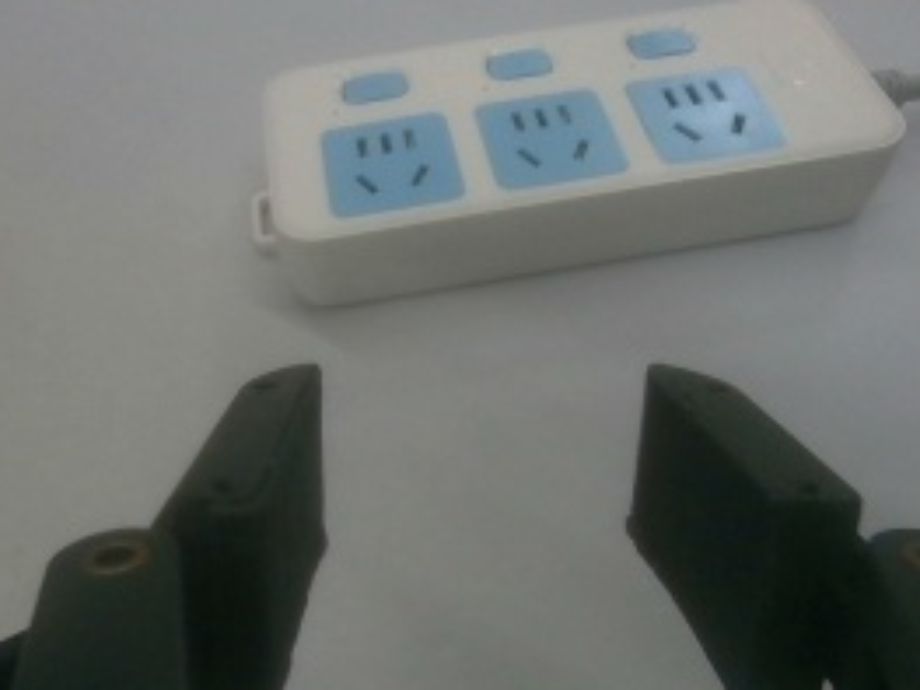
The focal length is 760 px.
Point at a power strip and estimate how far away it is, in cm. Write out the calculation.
Pixel: (484, 159)
Opposite edges: (261, 196), (882, 95)
Span in the image = sqrt((882 - 261)**2 + (196 - 95)**2) = 629 px
Real span ~ 16.7 cm
Distance from the camera = focal length * real span / span in the image = 760 * 16.7 / 629 = 20.2 cm
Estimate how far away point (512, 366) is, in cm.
19.7
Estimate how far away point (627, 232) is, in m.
0.20
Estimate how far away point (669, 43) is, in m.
0.22
